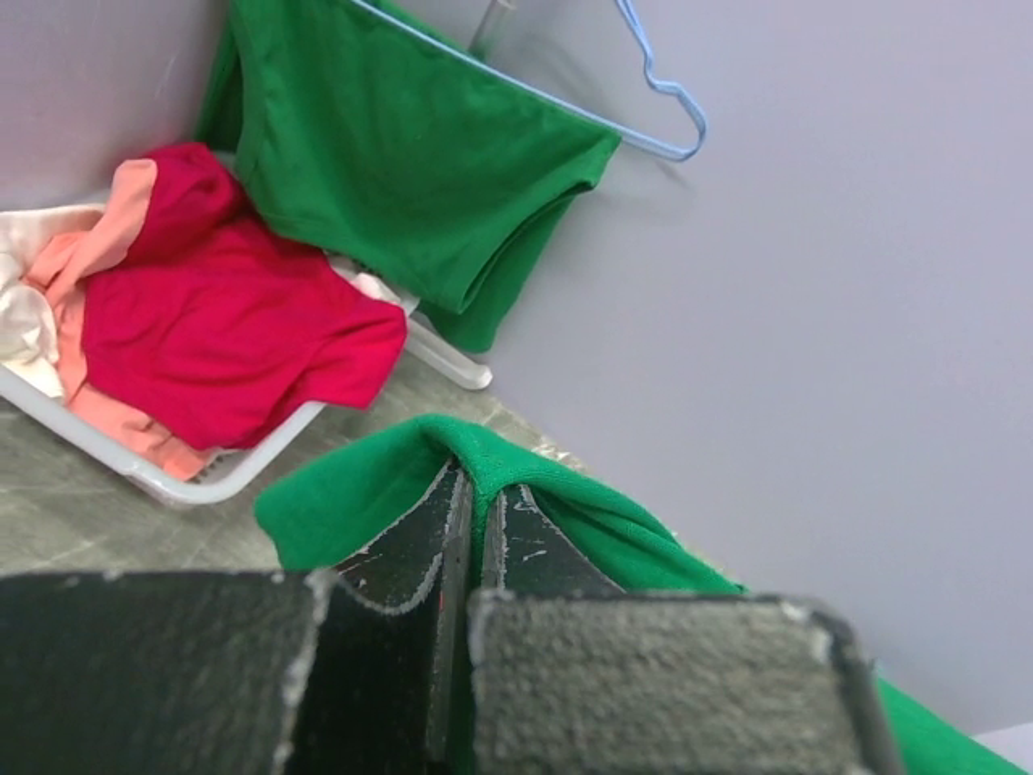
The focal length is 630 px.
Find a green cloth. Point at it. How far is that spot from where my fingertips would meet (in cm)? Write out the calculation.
Where the fingertips would meet: pixel (489, 466), depth ≈ 14.9 cm
Green cloth: pixel (389, 154), depth ≈ 56.1 cm
Forward = object depth − fingertip depth = 56.1 − 14.9 = 41.2 cm
Right of the fingertips ≈ -10.5 cm
Down from the fingertips ≈ -22.9 cm
Distance = √(forward² + right² + down²) = √(41.2² + (-10.5)² + (-22.9)²) = 48.3 cm
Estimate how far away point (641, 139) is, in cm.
55.7
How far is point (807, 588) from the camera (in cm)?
80.5
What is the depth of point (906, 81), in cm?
48.2
